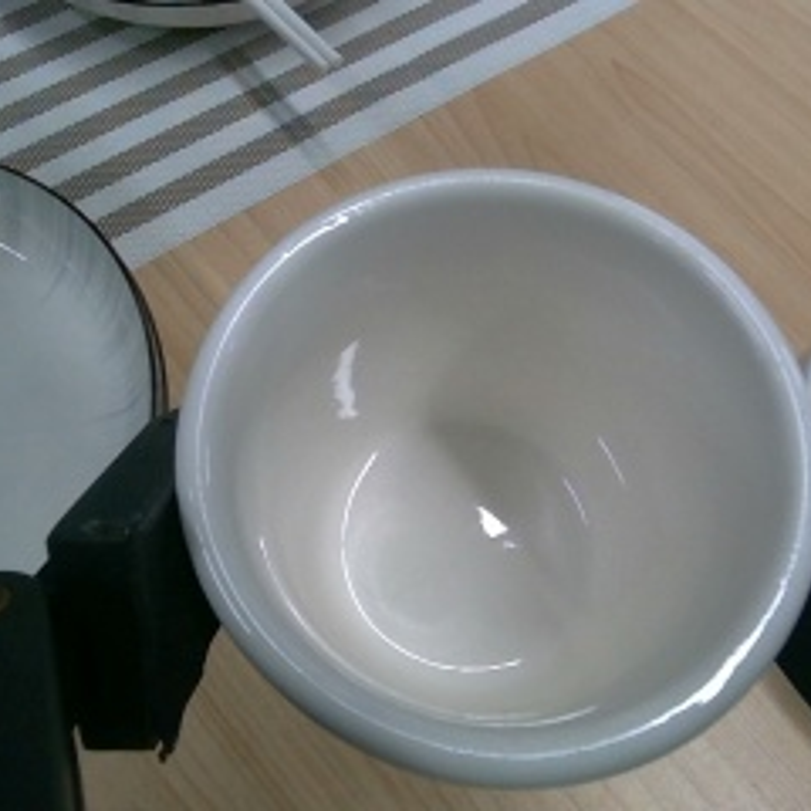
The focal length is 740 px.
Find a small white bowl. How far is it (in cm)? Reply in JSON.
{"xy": [501, 451], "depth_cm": 9.7}
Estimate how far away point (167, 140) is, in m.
0.27
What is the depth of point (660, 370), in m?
0.08
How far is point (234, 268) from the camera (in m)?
0.25
